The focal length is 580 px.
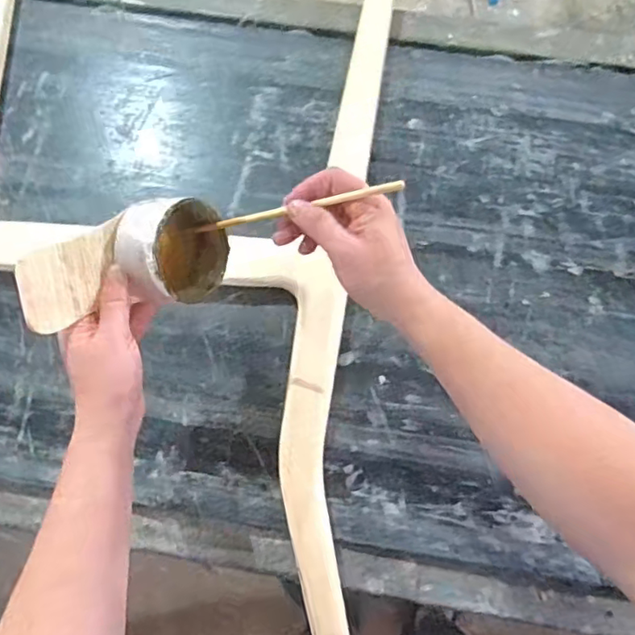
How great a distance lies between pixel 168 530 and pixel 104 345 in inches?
10.27

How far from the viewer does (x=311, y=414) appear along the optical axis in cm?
58.8

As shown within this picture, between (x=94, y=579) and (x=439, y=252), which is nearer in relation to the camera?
(x=94, y=579)

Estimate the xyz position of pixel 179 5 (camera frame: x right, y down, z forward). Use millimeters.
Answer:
(-181, -410, 733)

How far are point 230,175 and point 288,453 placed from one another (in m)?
0.326

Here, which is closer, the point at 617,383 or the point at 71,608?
the point at 71,608

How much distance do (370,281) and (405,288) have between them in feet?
0.080

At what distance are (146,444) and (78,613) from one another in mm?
259

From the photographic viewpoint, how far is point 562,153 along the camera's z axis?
686mm

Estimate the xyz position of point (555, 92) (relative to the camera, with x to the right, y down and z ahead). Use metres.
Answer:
(0.291, -0.277, 0.711)

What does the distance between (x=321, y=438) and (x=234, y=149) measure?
35.1 centimetres

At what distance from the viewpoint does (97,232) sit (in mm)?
425

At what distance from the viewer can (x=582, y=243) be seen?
662 millimetres

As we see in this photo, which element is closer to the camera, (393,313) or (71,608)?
(71,608)

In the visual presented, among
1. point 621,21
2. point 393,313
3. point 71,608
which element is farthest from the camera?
point 621,21

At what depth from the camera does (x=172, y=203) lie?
44.1cm

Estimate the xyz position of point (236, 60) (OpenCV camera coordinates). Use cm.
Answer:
(-10.2, -32.4, 71.2)

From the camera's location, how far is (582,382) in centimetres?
63.2

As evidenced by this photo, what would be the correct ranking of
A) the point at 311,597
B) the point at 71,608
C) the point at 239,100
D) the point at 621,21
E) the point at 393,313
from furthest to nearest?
the point at 621,21 → the point at 239,100 → the point at 311,597 → the point at 393,313 → the point at 71,608

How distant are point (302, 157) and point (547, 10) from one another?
1298mm

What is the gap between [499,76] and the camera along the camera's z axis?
0.712 m

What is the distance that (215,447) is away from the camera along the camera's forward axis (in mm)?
599

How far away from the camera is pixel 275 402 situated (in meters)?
0.614
